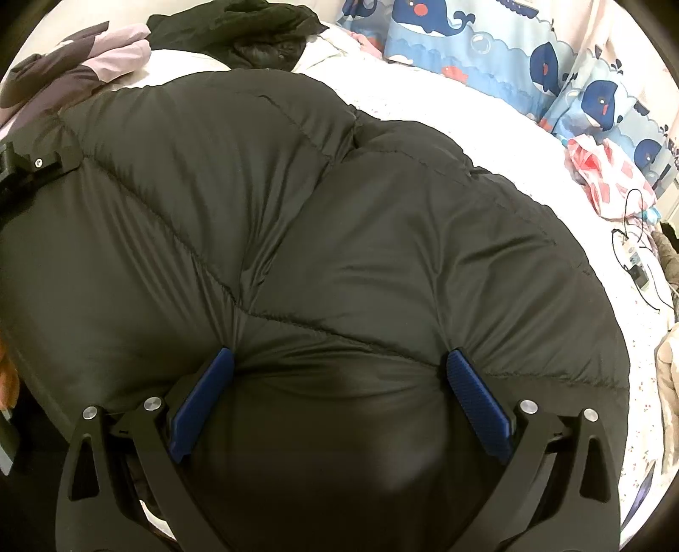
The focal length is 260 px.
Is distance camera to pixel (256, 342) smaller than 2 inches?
Nope

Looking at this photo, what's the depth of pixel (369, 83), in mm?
541 millimeters.

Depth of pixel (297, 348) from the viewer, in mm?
Looks like 105 millimeters.

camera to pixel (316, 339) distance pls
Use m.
Looks like 0.105 meters.

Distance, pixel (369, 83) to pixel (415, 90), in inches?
I'd say 4.9 inches.

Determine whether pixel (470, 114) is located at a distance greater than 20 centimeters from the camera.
Yep

